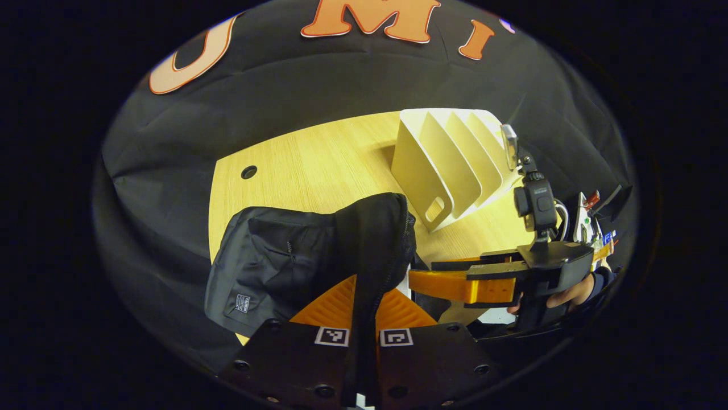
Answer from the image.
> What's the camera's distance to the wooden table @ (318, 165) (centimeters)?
I'd say 49.6 centimeters.
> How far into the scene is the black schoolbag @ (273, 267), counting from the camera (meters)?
Maybe 0.268 meters.
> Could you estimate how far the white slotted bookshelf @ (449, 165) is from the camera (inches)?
Roughly 14.4 inches from the viewpoint.
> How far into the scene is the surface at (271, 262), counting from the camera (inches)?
Roughly 10.7 inches.
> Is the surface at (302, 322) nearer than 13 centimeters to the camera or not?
yes
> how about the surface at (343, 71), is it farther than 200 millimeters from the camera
yes
